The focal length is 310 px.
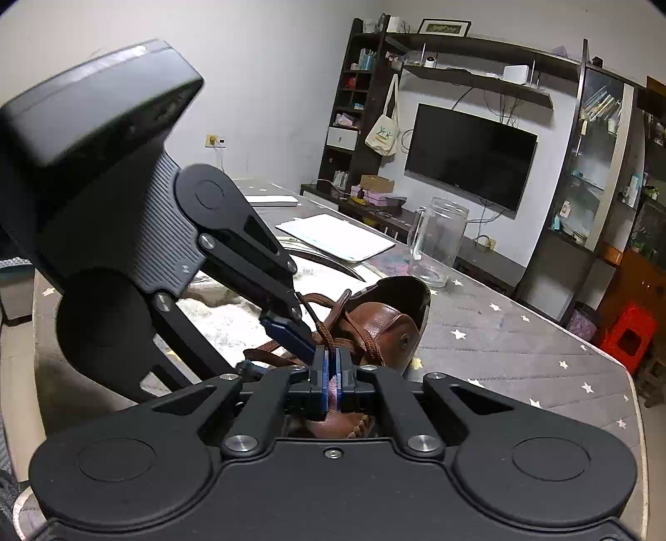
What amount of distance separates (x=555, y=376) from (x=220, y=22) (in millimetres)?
2473

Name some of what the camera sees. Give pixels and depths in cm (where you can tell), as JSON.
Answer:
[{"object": "brown leather shoe", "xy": [383, 328], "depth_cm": 22.6}, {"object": "clear glass mug", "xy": [437, 246]}]

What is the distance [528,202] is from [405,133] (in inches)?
47.64

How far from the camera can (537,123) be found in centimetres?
170.3

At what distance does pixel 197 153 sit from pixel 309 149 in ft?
3.409

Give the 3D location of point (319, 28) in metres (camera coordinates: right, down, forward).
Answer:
(-0.120, -2.073, 1.984)

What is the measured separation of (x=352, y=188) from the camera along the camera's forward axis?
265.8cm

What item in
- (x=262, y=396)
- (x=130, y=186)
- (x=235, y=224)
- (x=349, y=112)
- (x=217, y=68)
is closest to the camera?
(x=262, y=396)

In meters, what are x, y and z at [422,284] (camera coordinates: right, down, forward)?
(0.094, 0.007, 0.321)

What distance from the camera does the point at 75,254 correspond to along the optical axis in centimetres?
8.9

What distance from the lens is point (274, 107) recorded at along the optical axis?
2.157 m

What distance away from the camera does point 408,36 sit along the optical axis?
6.285 feet

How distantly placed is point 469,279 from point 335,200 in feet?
6.813

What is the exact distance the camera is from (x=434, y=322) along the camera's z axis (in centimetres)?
42.9

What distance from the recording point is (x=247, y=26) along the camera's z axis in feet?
5.331

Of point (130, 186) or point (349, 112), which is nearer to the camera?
point (130, 186)

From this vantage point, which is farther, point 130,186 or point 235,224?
point 235,224

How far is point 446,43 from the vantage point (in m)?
1.804
